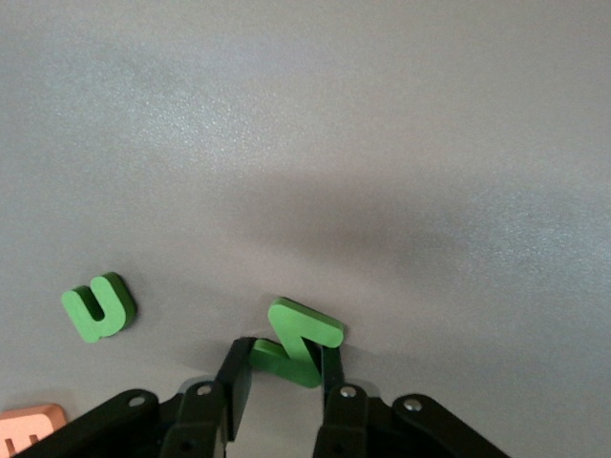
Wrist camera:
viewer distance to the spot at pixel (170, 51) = 0.141 meters
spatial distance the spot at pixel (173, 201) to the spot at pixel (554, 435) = 0.190 meters
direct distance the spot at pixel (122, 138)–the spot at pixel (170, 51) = 0.039 meters
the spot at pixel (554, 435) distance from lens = 0.159 meters
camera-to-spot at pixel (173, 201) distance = 0.150 meters
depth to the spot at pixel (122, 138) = 0.147 meters
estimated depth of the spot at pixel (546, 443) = 0.160 meters
